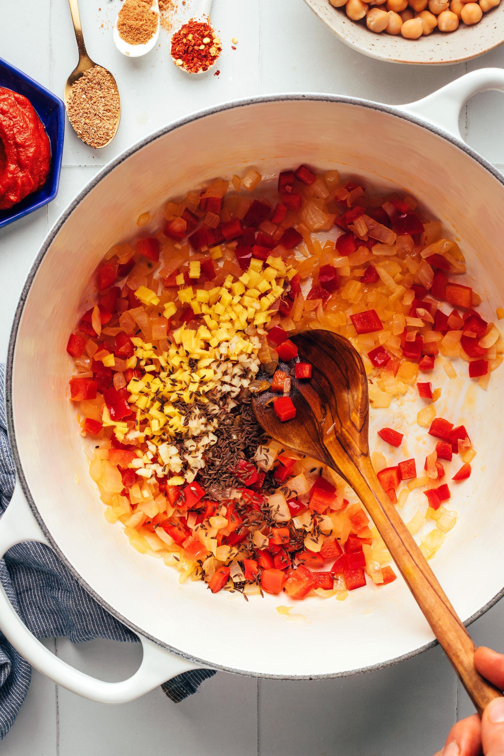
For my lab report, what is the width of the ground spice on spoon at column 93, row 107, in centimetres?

~2.9 centimetres.

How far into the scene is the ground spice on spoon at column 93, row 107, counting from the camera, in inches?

~16.1 inches.

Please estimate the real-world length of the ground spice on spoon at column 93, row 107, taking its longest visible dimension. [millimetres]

~46 millimetres.

